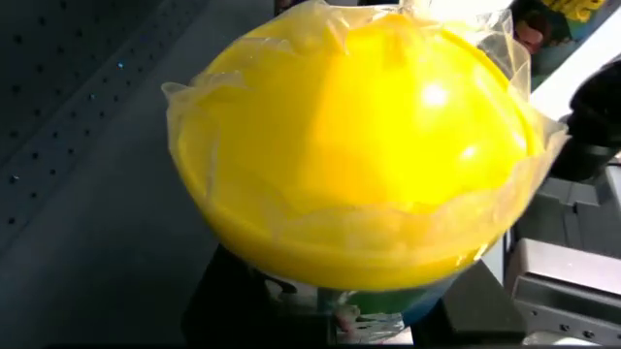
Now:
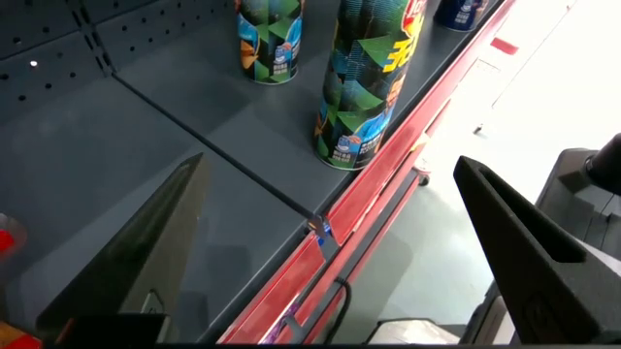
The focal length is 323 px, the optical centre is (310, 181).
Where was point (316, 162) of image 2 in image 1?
out of view
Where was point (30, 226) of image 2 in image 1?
out of view
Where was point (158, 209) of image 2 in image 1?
on the gripper
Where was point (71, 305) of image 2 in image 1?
on the gripper
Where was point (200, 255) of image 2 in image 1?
out of view
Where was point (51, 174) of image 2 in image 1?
out of view
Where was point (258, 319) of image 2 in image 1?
out of view
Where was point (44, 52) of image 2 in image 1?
out of view
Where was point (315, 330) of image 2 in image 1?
out of view
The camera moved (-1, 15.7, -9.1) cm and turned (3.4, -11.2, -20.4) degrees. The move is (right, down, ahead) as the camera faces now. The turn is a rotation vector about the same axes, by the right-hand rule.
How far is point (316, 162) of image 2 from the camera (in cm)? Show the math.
Same point in image 1: out of view, so can't triangulate
Estimated depth ≈ 30.9 cm
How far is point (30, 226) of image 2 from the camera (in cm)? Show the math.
Same point in image 1: out of view, so can't triangulate
Estimated depth ≈ 25.2 cm
